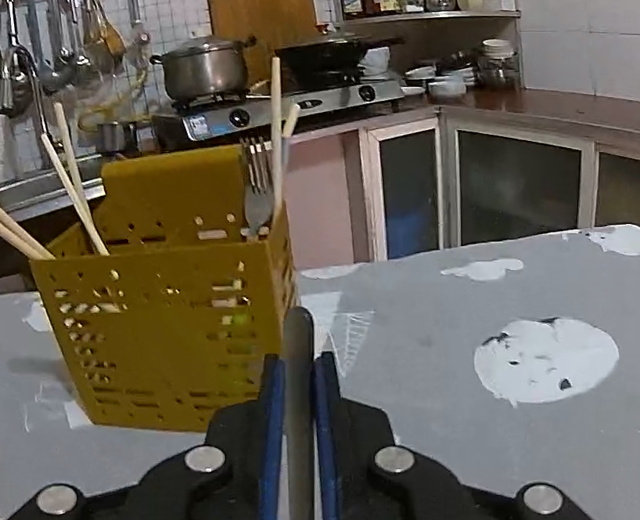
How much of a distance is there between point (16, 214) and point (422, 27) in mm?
1748

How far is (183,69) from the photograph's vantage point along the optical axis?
1.217 meters

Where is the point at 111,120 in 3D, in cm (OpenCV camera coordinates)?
(-67.2, -44.9, 141.0)

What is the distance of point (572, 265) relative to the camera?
42.5 cm

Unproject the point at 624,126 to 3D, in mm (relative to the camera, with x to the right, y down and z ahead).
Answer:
(751, -315, 978)

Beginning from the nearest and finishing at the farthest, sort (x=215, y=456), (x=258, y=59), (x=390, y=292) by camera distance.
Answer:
(x=215, y=456), (x=390, y=292), (x=258, y=59)

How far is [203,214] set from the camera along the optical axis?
1.031ft

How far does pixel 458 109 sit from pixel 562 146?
1.236ft

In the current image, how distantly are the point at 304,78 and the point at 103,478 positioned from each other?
139.2cm

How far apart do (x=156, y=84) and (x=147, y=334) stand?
4.746 feet

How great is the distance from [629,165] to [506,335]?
95.4 cm

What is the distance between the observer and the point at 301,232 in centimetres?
138.5

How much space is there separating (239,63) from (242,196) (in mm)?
1092

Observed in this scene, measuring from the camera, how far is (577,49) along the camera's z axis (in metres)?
1.484

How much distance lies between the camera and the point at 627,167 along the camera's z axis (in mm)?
1011

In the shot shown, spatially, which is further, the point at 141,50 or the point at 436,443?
the point at 141,50

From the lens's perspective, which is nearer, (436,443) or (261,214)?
(436,443)

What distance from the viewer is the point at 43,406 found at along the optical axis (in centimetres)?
31.6

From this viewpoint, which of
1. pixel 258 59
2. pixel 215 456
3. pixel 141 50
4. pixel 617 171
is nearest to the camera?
pixel 215 456

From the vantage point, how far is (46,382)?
0.343 metres

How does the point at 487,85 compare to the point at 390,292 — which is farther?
the point at 487,85

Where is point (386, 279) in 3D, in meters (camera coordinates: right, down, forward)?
(0.062, 0.018, 0.442)

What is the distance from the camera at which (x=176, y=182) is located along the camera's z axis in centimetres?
30.7
